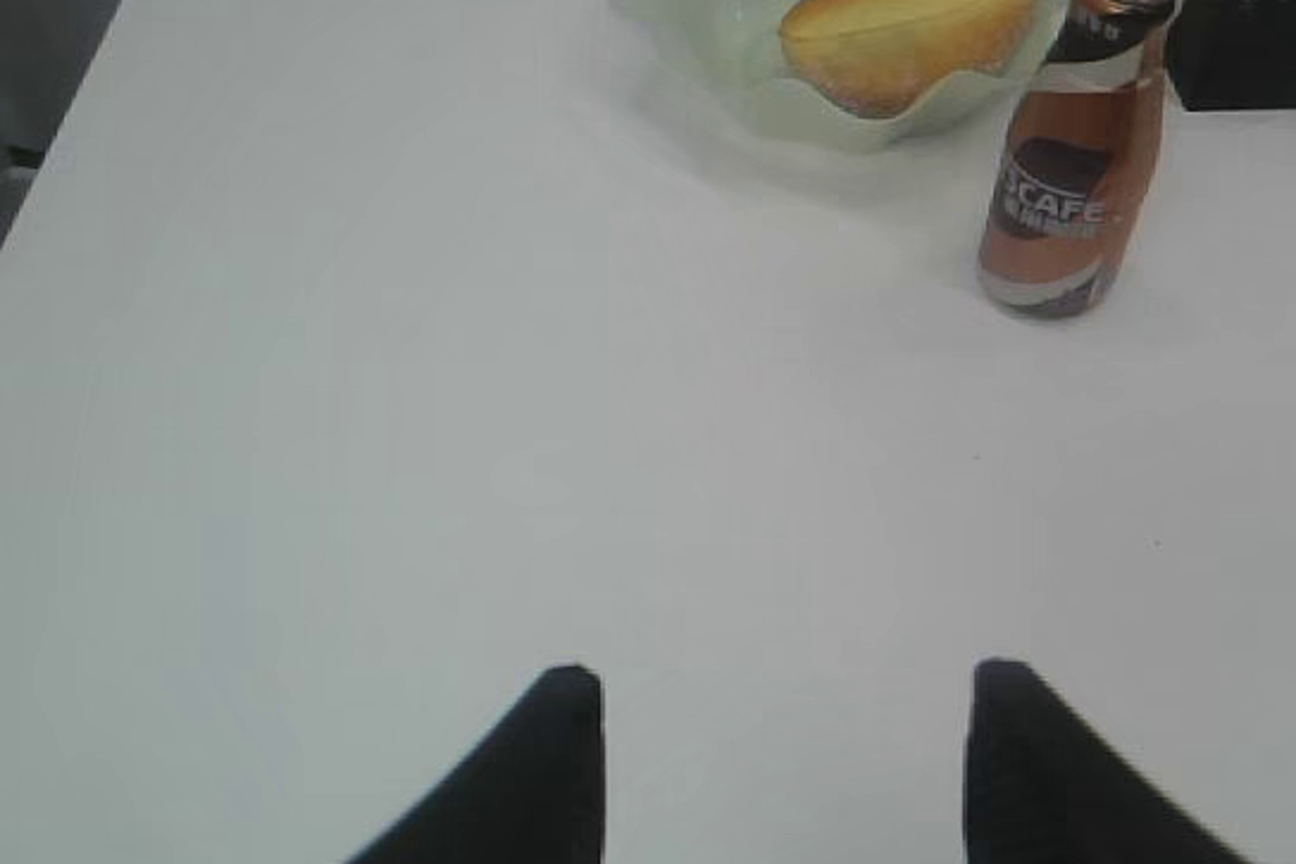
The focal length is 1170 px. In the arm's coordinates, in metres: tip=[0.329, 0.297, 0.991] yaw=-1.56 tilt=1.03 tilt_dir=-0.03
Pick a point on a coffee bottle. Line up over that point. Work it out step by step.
Coffee bottle: pixel (1082, 139)
Where the gripper would land: below the image
Offset right in the image ≈ 0.120 m
Offset up in the image ≈ 0.299 m
Image right, in the arm's axes = (cos(yaw), sin(yaw)) = (cos(-1.56), sin(-1.56)) = (0.011, -1.000)
Image up, in the arm's axes = (-sin(yaw), cos(yaw)) = (1.000, 0.011)
Move = offset right × image right + offset up × image up = 0.120 × (0.011, -1.000) + 0.299 × (1.000, 0.011) = (0.300, -0.117) m
Goal = tip + move = (0.329, 0.297) + (0.300, -0.117) = (0.629, 0.180) m
Distance to move = √(0.300² + (-0.117)²) = 0.322 m
Lined up before moving (within 0.02 m)? 0.322 ≥ 0.02, so no
